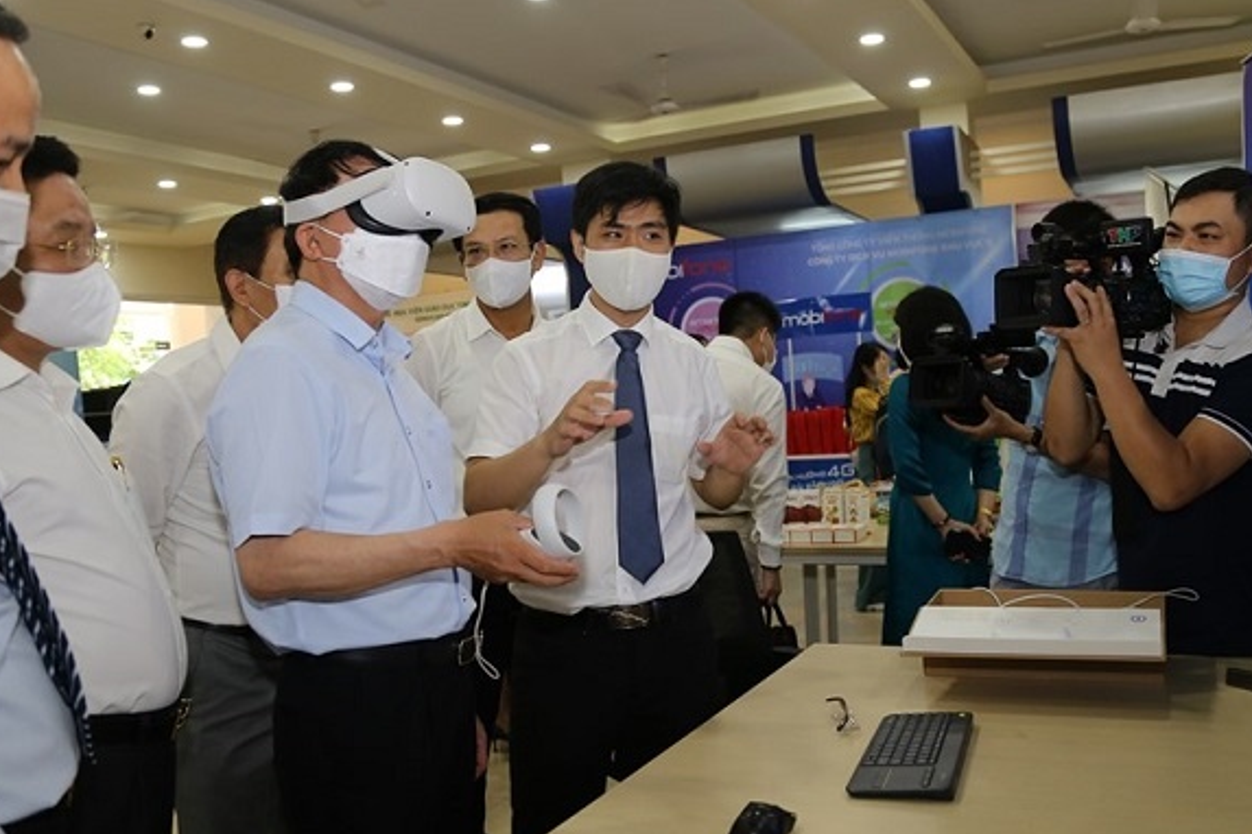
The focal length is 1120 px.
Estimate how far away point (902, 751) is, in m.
1.546
